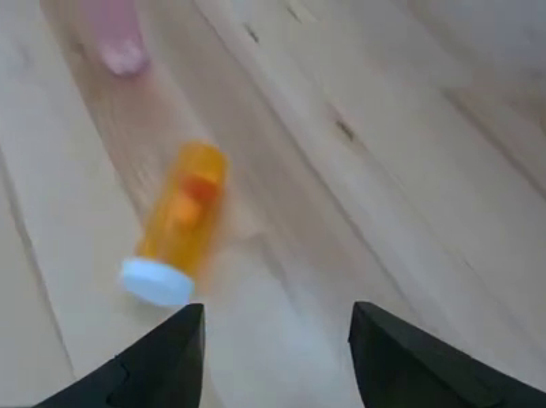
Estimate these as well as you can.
Input: Zoomed in at the bottom of this image and scrolling up, which of the toppled orange bottle seen at x=158, y=272 or the pink bottle seen at x=113, y=21 comes into view first?
Output: The toppled orange bottle.
Input: Which way should the toppled orange bottle seen at x=158, y=272 slide to get closer to the centre of the photo, left or right?
Output: Right.
